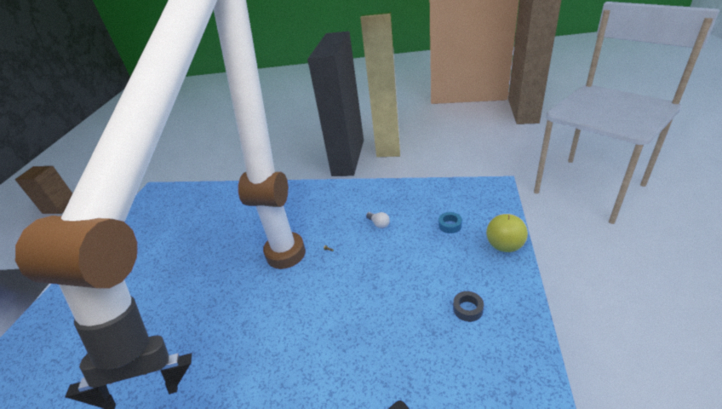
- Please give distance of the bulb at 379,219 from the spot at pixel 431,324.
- 26.6 centimetres
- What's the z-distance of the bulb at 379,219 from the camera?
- 86.5 centimetres
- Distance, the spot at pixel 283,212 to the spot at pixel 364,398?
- 36.8 centimetres
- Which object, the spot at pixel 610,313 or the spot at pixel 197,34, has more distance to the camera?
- The spot at pixel 610,313
